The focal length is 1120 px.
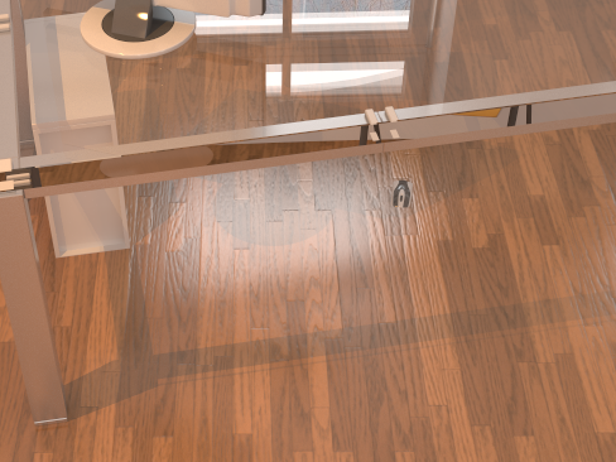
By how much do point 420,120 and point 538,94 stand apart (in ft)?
0.78

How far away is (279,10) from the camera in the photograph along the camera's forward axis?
2405mm

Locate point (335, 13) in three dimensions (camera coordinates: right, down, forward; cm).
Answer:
(5, -46, 240)

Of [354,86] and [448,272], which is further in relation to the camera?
[448,272]

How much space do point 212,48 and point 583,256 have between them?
3.93 ft

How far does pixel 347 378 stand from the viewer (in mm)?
2634

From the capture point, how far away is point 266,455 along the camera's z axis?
8.09ft

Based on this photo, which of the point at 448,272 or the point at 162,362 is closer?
the point at 162,362

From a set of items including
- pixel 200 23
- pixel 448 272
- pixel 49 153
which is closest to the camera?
pixel 49 153

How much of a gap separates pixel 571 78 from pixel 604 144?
1.12 meters

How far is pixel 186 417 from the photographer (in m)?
2.53

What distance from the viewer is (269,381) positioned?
2618 mm

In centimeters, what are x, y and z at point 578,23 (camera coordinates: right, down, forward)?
(55, -42, 238)

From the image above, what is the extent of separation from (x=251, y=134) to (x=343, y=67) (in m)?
0.28

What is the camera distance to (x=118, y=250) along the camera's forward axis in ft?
9.61

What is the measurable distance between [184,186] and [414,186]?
0.64 metres

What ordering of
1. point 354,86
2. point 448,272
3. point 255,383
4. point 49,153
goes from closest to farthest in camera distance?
point 49,153
point 354,86
point 255,383
point 448,272

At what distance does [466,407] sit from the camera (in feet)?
8.48

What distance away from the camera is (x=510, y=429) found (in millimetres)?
2542

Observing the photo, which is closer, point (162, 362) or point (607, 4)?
point (607, 4)

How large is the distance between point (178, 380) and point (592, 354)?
98cm

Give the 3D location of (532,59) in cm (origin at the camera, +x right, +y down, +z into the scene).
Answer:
(44, -34, 228)

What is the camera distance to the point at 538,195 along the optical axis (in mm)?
3133
